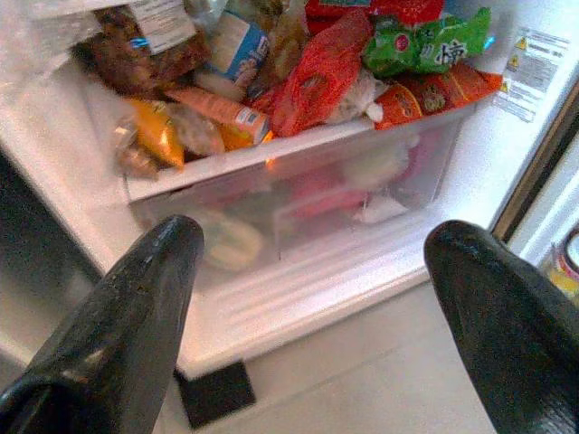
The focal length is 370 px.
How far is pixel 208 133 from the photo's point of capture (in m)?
0.484

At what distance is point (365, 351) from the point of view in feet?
2.131

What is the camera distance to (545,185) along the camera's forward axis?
1.756ft

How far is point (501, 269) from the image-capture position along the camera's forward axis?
0.240 ft

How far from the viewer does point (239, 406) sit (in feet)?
1.959

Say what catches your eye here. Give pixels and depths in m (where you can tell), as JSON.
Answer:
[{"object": "green bag", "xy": [425, 41], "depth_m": 0.485}, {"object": "orange packet", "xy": [212, 107], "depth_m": 0.482}, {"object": "clear bottom drawer", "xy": [363, 172]}, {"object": "red bag", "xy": [317, 78], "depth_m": 0.481}]

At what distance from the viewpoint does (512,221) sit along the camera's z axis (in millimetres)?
618

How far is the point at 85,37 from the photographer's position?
1.101 feet

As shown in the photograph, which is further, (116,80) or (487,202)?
(487,202)

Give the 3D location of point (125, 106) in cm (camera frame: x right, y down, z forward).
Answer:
(-20.1, -13.3, 44.4)

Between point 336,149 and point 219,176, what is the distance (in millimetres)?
178

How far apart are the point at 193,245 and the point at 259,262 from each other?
58.2 cm

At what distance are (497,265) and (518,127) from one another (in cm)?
56.8

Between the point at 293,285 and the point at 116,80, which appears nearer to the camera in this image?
the point at 116,80

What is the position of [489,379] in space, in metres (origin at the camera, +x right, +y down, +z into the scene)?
(0.041, 0.034, 0.076)

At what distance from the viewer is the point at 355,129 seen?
51.8 cm

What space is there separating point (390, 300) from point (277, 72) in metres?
0.462
